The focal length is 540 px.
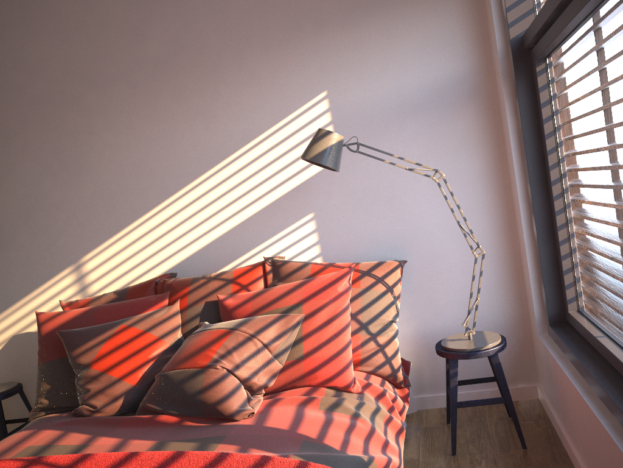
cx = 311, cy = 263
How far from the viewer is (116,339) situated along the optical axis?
2.63m

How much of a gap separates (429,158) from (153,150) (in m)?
1.61

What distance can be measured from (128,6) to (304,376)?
7.76 ft

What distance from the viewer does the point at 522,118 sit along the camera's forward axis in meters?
2.55

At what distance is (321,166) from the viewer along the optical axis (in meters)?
2.59

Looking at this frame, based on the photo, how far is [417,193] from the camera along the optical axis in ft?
9.66

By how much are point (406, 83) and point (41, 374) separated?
2.43 metres

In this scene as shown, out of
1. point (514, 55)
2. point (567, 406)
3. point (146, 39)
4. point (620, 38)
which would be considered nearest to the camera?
point (620, 38)

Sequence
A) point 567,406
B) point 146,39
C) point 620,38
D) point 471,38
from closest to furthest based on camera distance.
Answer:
point 620,38 → point 567,406 → point 471,38 → point 146,39

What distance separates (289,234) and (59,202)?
1500 mm

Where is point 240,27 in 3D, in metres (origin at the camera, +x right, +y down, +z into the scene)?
(-0.40, -1.32, 3.00)

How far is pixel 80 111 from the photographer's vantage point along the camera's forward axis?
3.28 m

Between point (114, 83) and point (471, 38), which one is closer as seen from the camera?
point (471, 38)

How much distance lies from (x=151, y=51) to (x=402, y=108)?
1.49 metres

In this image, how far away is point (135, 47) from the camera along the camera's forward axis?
315cm

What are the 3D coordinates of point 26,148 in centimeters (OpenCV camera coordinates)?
(-179, -72, 339)

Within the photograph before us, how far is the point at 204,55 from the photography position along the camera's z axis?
10.1 feet

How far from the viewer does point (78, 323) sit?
2.84 m

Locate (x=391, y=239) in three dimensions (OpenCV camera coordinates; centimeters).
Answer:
(45, -14, 301)

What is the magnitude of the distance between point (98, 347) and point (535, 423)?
7.16ft

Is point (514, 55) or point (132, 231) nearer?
point (514, 55)

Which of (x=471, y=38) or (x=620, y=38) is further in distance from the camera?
(x=471, y=38)

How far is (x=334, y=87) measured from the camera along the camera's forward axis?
2949 mm
